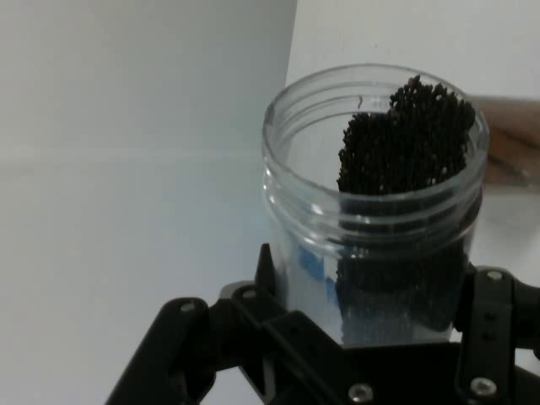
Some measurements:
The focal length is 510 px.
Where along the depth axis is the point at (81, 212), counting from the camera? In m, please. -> Roughly 0.850 meters.
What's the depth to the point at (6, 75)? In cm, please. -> Roughly 76.2 centimeters.
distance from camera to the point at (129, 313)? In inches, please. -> Roughly 29.2 inches.
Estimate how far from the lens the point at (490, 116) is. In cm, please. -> Roughly 30.5 centimeters.
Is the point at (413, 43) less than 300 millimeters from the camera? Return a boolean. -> False
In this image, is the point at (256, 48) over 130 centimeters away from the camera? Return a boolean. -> False
